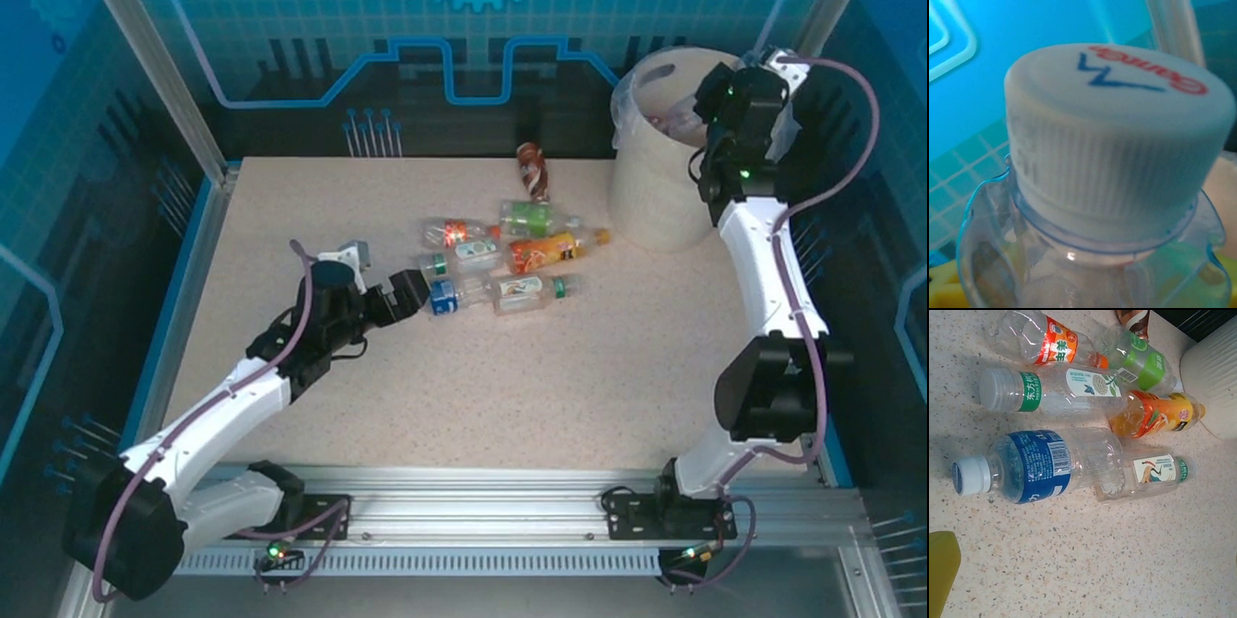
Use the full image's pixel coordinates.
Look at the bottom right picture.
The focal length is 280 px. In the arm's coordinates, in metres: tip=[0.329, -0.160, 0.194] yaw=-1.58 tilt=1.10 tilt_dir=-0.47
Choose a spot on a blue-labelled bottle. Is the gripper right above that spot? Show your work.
Blue-labelled bottle: at (1032, 466)
Going straight down, the gripper lands at: (949, 564)
Error right in the image ~ 0.031 m
Error up in the image ~ 0.071 m
Image right, in the arm's axes = (cos(yaw), sin(yaw)) = (cos(-1.58), sin(-1.58)) = (-0.009, -1.000)
Image up, in the arm's axes = (-sin(yaw), cos(yaw)) = (1.000, -0.009)
Move = error right * image right + error up * image up = 0.031 * (-0.009, -1.000) + 0.071 * (1.000, -0.009) = (0.071, -0.032) m
Goal = tip + move = (0.329, -0.160) + (0.071, -0.032) = (0.400, -0.192) m
Length of the move = sqrt(0.071**2 + (-0.032)**2) = 0.078 m
Lined up (within 0.02 m)? 0.078 >= 0.02, so no
